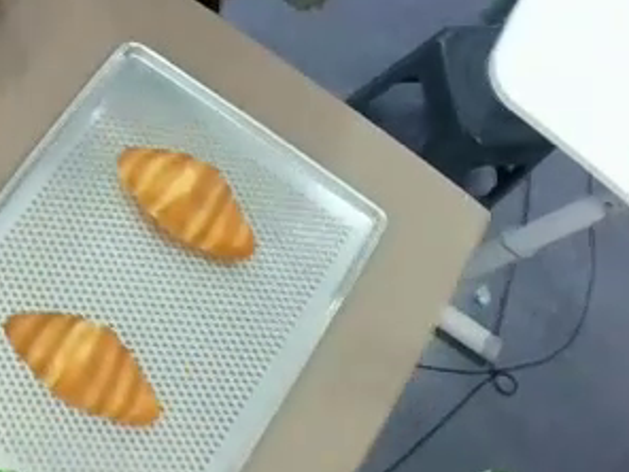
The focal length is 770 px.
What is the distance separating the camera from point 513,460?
1706 mm

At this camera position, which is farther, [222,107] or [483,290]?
[483,290]

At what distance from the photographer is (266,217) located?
721 millimetres

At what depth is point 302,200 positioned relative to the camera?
737mm

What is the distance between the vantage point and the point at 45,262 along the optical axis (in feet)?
2.105

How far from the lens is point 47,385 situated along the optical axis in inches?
23.06

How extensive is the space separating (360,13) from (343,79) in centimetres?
20.4

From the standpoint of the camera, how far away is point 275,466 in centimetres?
66.2

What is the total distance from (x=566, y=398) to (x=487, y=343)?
28.2 centimetres

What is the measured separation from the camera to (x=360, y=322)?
723 mm

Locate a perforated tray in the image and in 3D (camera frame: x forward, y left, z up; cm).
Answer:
[277,192], at (73.0, 3.5, 4.1)

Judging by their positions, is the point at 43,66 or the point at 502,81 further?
the point at 502,81

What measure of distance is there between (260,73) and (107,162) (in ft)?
0.596

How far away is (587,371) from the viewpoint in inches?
72.16

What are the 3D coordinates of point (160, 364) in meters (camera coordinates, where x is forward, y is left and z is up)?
(0.651, 0.132, -0.111)

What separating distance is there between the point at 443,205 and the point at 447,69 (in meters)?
0.683

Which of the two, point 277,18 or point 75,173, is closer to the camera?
point 75,173

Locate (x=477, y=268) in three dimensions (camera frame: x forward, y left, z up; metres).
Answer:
(1.404, -0.299, -0.059)
